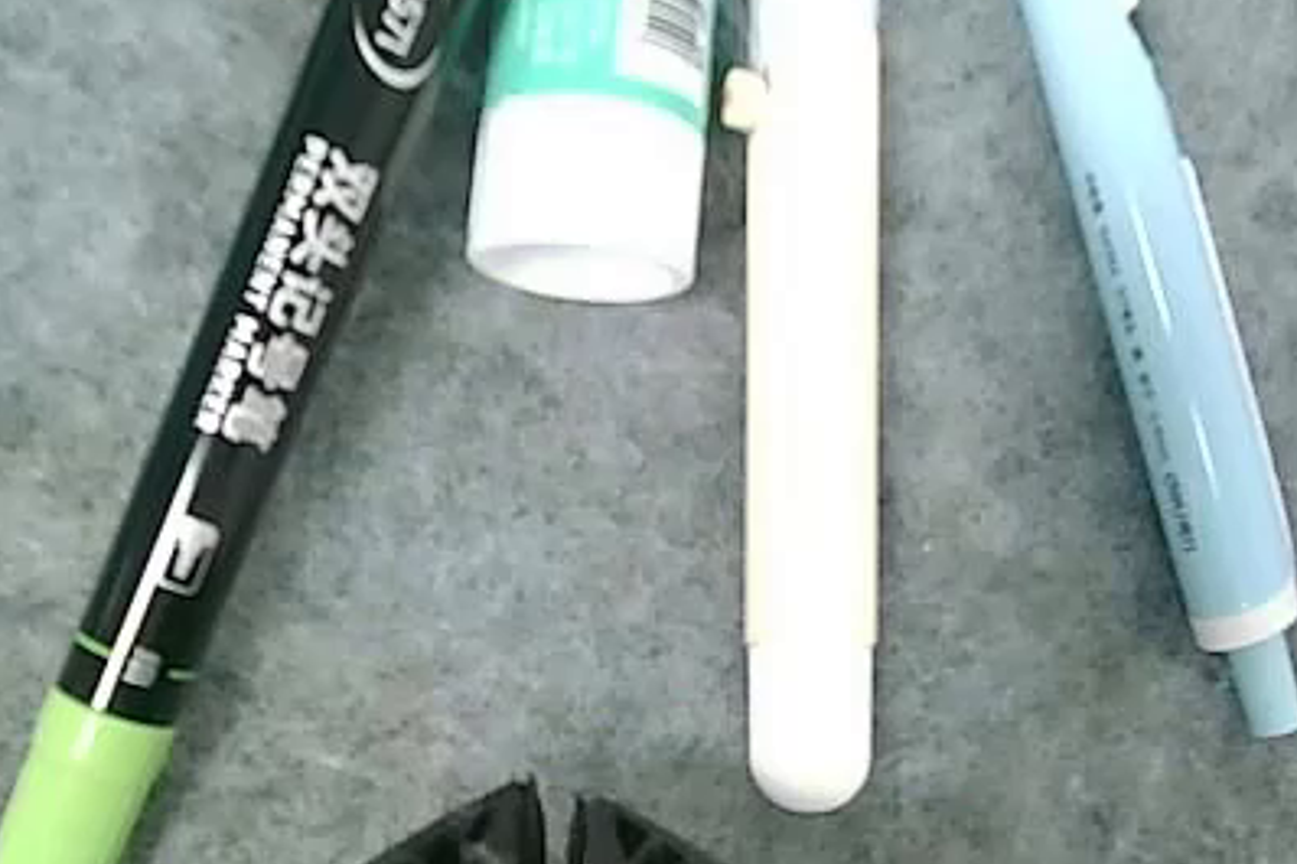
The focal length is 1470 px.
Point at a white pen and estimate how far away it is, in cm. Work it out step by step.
Location: (813, 314)
Opposite edges: (747, 316), (878, 316)
Size in the image = 878 - 747 = 131 px
Physical size ≈ 1.2 cm
Depth = focal length * physical size / size in the image = 1470 * 1.2 / 131 = 13.5 cm
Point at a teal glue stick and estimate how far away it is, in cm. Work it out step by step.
Location: (594, 50)
Opposite edges: (489, 47), (713, 67)
Size in the image = sqrt((713 - 489)^2 + (67 - 47)^2) = 225 px
Physical size ≈ 1.9 cm
Depth = focal length * physical size / size in the image = 1470 * 1.9 / 225 = 12.4 cm
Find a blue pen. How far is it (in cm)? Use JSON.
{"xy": [1151, 278], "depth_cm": 14.1}
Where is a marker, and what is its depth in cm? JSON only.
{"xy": [249, 445], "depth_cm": 11.5}
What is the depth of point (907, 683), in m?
0.140
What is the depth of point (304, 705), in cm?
12.9
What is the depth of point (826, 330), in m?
0.129
